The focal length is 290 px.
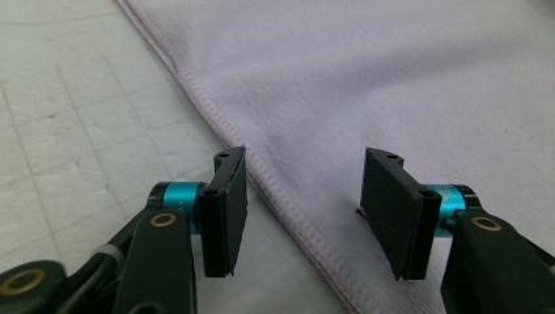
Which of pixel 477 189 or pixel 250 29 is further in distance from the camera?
pixel 250 29

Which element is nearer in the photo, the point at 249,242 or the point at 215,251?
the point at 215,251

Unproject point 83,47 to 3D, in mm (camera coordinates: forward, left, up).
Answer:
(133, 92, 52)

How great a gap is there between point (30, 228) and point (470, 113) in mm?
215

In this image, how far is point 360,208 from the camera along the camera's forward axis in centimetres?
10.1

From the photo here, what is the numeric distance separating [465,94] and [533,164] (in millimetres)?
53

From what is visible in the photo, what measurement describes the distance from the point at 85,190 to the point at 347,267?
0.319 feet

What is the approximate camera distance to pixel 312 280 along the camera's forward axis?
99 mm

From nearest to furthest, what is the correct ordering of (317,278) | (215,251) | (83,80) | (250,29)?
(215,251) → (317,278) → (83,80) → (250,29)

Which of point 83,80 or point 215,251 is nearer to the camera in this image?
point 215,251

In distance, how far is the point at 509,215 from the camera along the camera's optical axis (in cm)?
12.3

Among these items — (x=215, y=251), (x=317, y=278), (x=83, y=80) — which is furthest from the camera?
(x=83, y=80)

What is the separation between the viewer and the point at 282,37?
0.544ft

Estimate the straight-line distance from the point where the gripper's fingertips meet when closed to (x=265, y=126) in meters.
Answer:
0.025

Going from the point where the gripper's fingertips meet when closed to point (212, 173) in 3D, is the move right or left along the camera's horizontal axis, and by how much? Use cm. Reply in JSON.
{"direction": "left", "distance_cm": 3.5}

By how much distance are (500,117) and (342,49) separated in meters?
0.106

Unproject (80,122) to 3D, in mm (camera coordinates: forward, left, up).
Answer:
(113, 79, 14)

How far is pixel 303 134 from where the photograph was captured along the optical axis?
0.120m

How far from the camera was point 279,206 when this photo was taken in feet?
0.363

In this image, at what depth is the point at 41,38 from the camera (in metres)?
0.131

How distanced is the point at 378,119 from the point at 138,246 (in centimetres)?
12.2

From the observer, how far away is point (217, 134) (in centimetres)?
12.3

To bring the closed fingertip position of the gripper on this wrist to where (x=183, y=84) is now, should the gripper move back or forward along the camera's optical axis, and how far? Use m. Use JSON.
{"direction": "forward", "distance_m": 0.020}

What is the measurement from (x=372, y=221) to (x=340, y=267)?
0.023 meters

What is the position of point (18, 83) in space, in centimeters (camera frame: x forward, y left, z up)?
(11.6, 10.6, 3.0)

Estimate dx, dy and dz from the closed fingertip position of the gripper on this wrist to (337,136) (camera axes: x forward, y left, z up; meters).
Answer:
(0.011, -0.016, 0.016)

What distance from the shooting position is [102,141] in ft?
0.361
